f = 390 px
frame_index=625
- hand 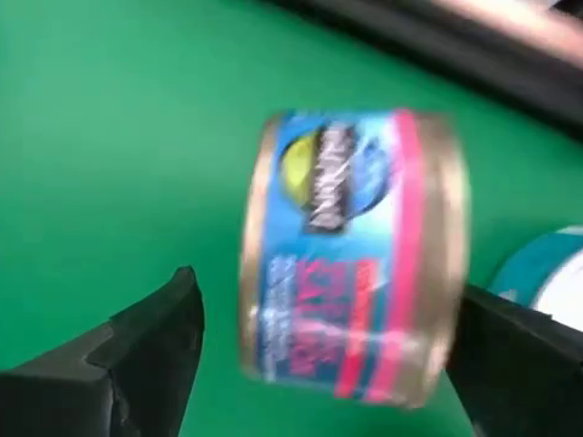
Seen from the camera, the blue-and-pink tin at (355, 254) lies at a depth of 79 mm.
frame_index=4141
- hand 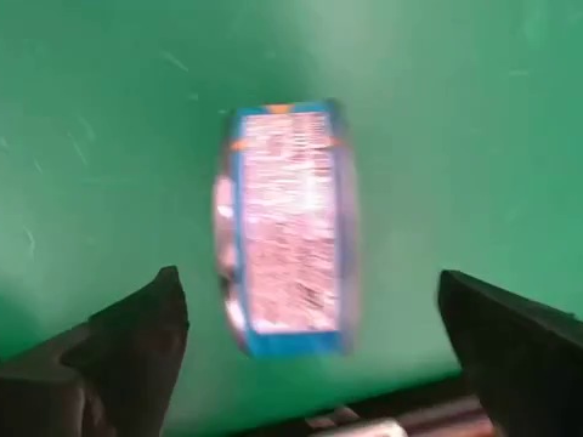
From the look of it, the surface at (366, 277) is 195 mm from the camera.
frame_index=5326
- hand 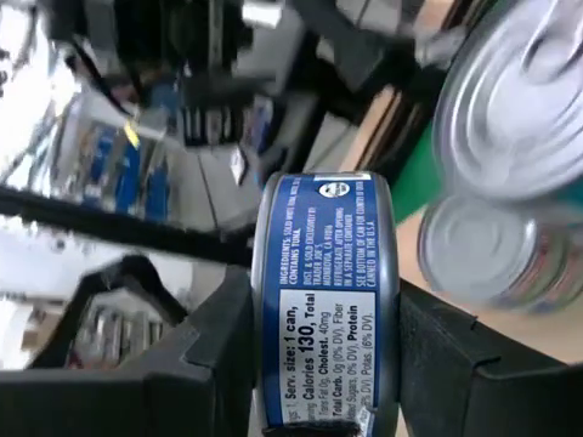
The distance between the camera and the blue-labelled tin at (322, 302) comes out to 90 mm.
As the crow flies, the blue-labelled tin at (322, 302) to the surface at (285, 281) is 10 mm.
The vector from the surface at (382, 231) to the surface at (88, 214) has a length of 585 mm.
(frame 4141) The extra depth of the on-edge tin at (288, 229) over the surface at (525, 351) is 27 mm.
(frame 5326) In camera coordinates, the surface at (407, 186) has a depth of 629 mm.
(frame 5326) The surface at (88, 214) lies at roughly 581 mm from the camera.
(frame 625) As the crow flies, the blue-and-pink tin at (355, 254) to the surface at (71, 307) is 134 mm.
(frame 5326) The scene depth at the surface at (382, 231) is 96 mm.
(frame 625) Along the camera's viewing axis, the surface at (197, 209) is 160 mm out.
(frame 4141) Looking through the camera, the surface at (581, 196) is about 186 mm away.
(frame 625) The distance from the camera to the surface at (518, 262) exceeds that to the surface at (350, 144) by 72 mm.
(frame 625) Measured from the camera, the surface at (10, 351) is 159 mm away.
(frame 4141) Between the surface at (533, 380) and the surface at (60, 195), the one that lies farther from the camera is the surface at (60, 195).
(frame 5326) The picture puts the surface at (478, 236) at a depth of 277 mm.
